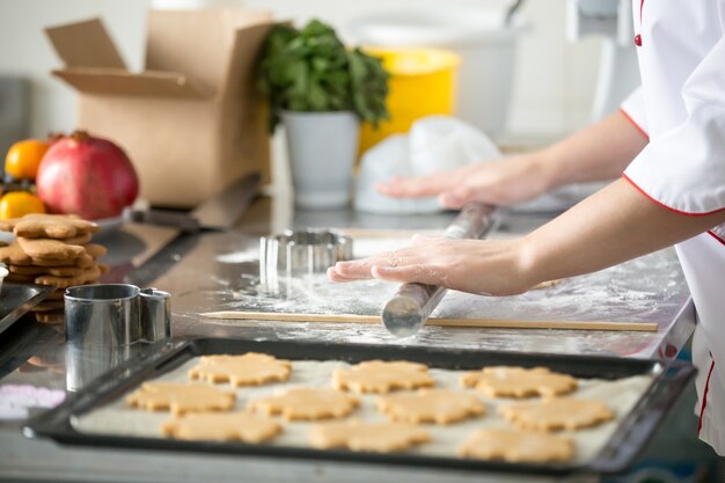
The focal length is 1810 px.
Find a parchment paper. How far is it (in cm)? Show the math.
Location: (322, 378)
Edge pixels: (81, 415), (628, 410)
Apparent span = √((628 − 81)² + (415 − 410)²) = 547 px
Physical span ≈ 39.8 cm
Distance from the camera = focal length × physical span / apparent span = 1810 × 39.8 / 547 = 131.7 cm
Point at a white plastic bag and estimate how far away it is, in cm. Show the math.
Location: (418, 161)
Edge pixels: (354, 197), (478, 130)
Apparent span = √((478 − 354)² + (197 − 130)²) = 141 px
Physical span ≈ 16.5 cm
Distance from the camera = focal length × physical span / apparent span = 1810 × 16.5 / 141 = 211.8 cm
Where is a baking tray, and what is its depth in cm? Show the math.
Location: (357, 352)
Edge pixels: (28, 422), (672, 403)
Apparent span = √((672 − 28)² + (422 − 403)²) = 644 px
Physical span ≈ 48.1 cm
Distance from the camera = focal length × physical span / apparent span = 1810 × 48.1 / 644 = 135.2 cm
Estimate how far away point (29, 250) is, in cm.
158.3
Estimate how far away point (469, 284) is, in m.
1.548
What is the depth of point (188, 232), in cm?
198.1
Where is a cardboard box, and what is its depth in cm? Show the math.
Location: (176, 100)
Edge pixels: (51, 28), (269, 153)
Apparent span = √((269 − 51)² + (153 − 28)²) = 251 px
Physical span ≈ 29.5 cm
Distance from the camera = focal length × physical span / apparent span = 1810 × 29.5 / 251 = 212.7 cm
